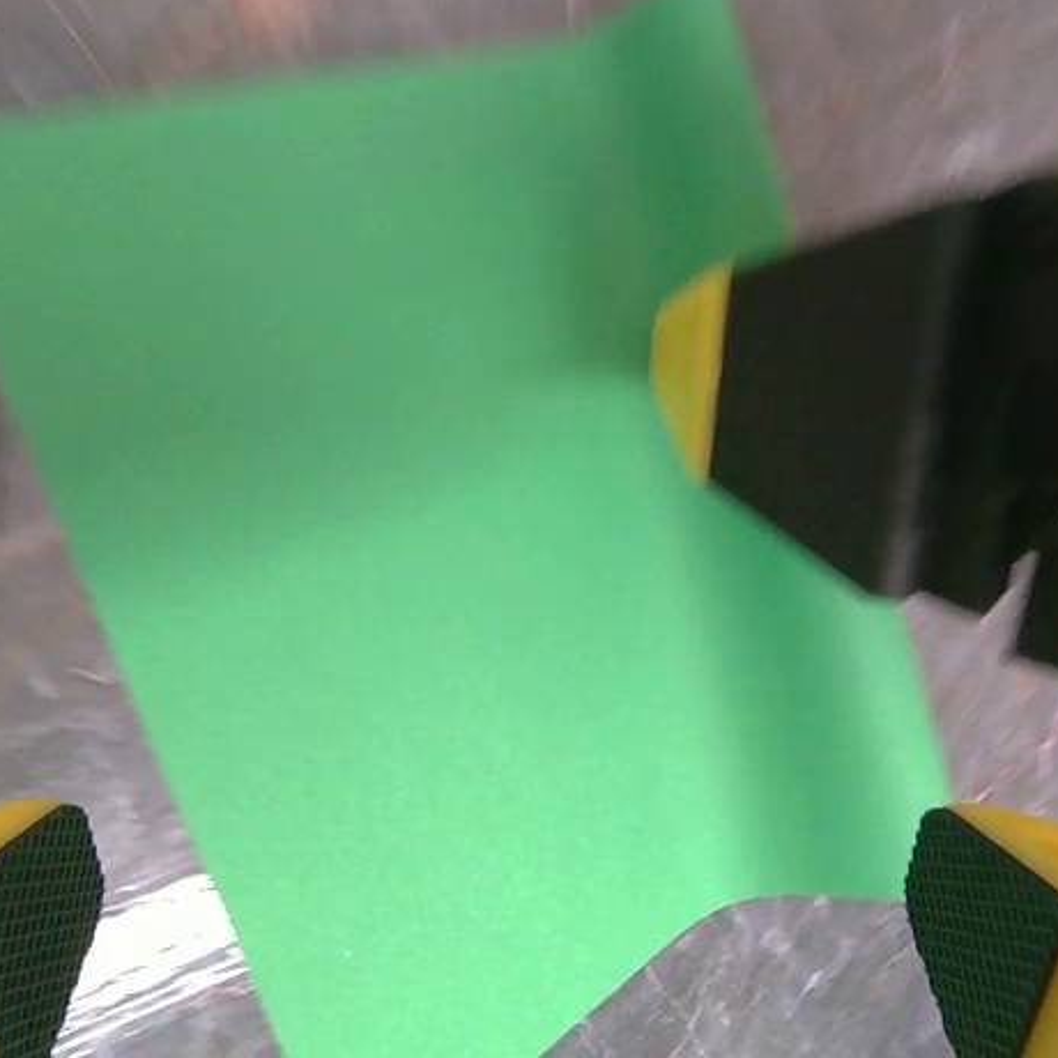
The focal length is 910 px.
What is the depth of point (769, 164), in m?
0.210
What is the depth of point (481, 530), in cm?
17.0
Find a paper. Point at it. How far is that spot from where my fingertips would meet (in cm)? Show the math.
Where the fingertips would meet: pixel (501, 843), depth ~ 9.4 cm
Paper: pixel (433, 553), depth ~ 16.4 cm
Forward = object depth - fingertip depth = 16.4 - 9.4 = 7.0 cm
Right of the fingertips ~ -1.1 cm
Down from the fingertips ~ -2.7 cm
Total distance = sqrt(forward**2 + right**2 + down**2) = sqrt(7.0**2 + (-1.1)**2 + (-2.7)**2) = 7.6 cm
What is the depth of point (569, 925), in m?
0.186
